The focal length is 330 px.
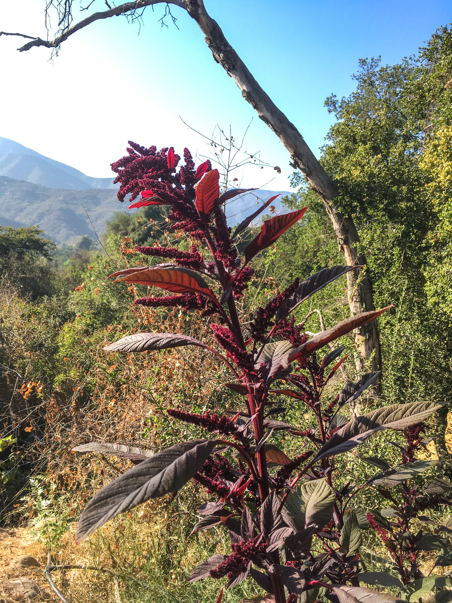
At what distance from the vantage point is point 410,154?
31.8 ft

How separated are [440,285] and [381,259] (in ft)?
2.54

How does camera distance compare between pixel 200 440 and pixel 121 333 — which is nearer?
pixel 200 440

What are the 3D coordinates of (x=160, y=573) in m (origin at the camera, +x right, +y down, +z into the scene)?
(-0.43, 1.80, 2.20)

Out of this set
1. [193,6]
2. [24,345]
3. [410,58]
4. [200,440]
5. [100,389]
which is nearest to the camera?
[200,440]

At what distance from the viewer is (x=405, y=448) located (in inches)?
54.7

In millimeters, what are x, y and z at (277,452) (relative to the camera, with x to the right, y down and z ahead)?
(139, 412, 905)

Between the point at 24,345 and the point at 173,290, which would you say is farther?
the point at 24,345

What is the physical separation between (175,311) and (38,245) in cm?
1505

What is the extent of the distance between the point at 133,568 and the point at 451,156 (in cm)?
887

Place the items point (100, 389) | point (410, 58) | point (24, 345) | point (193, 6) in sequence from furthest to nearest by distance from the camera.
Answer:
point (410, 58)
point (24, 345)
point (100, 389)
point (193, 6)

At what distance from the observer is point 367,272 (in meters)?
4.49

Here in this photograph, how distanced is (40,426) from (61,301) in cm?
714

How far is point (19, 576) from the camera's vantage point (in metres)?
2.65

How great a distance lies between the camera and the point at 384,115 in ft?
35.3

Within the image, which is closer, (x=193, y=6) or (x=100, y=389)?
(x=193, y=6)

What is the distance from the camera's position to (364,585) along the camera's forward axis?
1.50 meters

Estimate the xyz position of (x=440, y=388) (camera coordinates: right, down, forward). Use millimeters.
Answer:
(2573, 1044, 3982)

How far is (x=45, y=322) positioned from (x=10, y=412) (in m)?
3.90

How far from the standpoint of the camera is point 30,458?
14.4 ft

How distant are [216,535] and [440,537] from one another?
179cm

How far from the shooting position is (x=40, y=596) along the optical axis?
2381mm

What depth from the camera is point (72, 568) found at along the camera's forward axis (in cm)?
262
